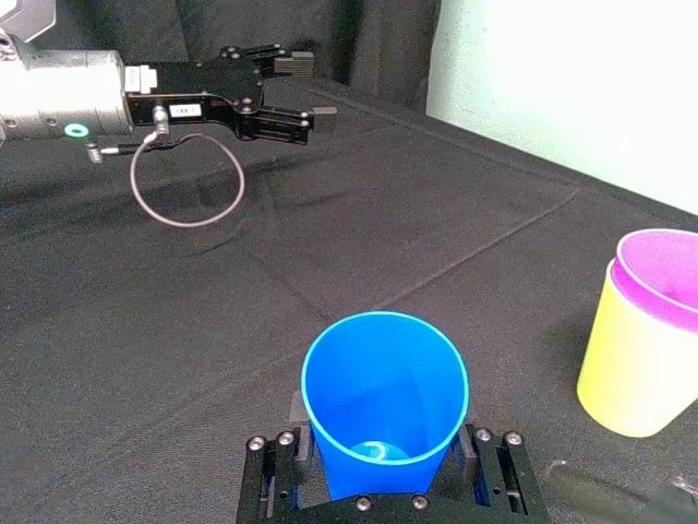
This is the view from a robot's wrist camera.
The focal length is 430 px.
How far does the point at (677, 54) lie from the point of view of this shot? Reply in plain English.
The point at (677, 54) sits about 56.6 centimetres away.

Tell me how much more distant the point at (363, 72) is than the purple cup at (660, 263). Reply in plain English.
About 64.7 centimetres.

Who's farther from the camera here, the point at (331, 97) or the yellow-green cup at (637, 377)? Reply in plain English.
The point at (331, 97), I'd say.

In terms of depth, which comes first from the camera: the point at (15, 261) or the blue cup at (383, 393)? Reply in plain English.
Looks like the blue cup at (383, 393).

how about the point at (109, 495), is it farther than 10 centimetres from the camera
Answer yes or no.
yes

